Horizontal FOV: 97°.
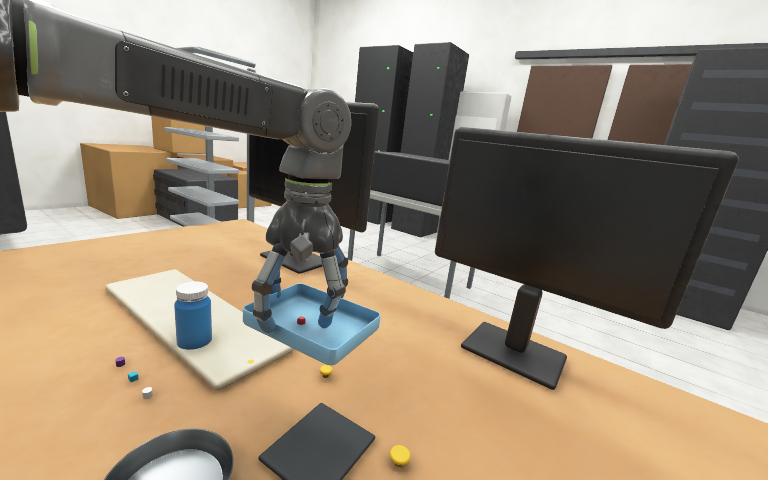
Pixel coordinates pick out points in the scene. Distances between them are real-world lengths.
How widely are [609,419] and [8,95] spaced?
0.943 meters

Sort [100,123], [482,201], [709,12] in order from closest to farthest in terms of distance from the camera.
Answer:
1. [482,201]
2. [709,12]
3. [100,123]

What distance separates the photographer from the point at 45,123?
12.234 ft

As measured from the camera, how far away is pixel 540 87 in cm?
412.0

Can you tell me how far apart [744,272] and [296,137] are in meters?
3.902

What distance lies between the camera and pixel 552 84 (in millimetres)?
4042

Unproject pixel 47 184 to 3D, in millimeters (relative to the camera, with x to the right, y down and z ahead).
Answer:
(-3786, -624, 3868)

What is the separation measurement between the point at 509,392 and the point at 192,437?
582mm

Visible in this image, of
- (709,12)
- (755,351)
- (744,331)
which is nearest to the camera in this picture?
(755,351)

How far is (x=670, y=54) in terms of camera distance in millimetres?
3421

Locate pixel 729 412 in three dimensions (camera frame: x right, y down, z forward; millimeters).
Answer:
(739, 369, 736)

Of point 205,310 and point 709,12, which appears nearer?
point 205,310

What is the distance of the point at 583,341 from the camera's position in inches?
97.31

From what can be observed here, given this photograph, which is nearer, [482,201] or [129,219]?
[482,201]

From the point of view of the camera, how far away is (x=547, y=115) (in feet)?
13.539

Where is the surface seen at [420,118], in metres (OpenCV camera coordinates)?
(0.456, -1.520, 4.300)

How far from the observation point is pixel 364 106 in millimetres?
974

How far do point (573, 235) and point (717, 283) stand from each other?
3.296 m

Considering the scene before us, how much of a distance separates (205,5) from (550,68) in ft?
14.996

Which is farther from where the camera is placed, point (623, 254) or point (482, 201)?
point (482, 201)

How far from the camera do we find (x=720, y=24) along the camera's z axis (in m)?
3.234

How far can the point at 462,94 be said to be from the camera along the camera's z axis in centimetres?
439.7

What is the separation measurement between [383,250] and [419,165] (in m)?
1.352
